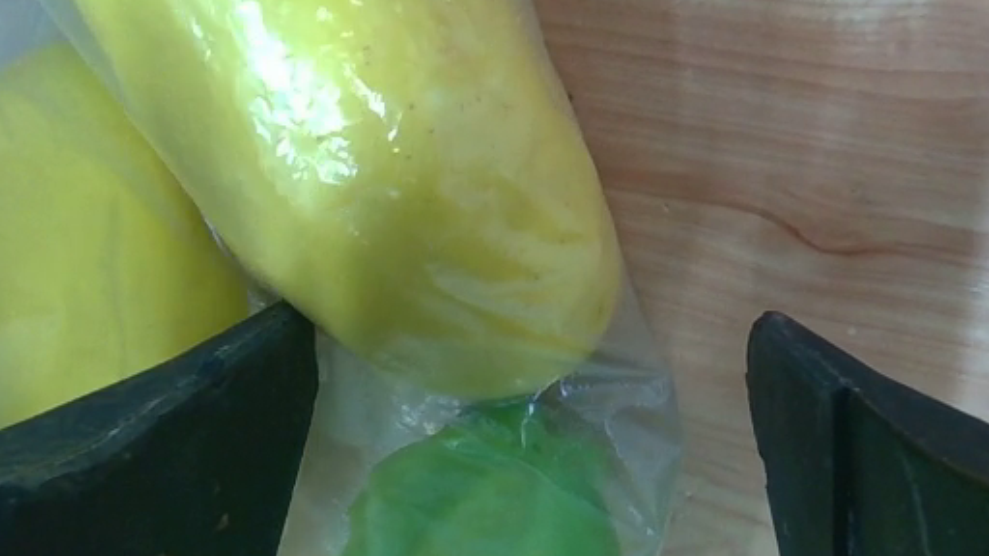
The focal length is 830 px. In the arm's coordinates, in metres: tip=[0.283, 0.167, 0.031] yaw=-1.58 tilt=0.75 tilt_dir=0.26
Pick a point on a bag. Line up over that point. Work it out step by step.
Bag: at (232, 91)
Spot straight below the gripper: (530, 321)
Error right in the picture: about -0.031 m
Error up in the picture: about 0.042 m
Picture right, in the arm's axes = (cos(yaw), sin(yaw)) = (cos(-1.58), sin(-1.58)) = (-0.009, -1.000)
Picture up, in the arm's axes = (-sin(yaw), cos(yaw)) = (1.000, -0.009)
Move = error right * picture right + error up * picture up = -0.031 * (-0.009, -1.000) + 0.042 * (1.000, -0.009) = (0.042, 0.031) m
Target = tip + move = (0.283, 0.167) + (0.042, 0.031) = (0.325, 0.198) m
Length of the move = sqrt(0.042^2 + 0.031^2) = 0.052 m
Lined up already (within 0.02 m)? 0.052 >= 0.02, so no
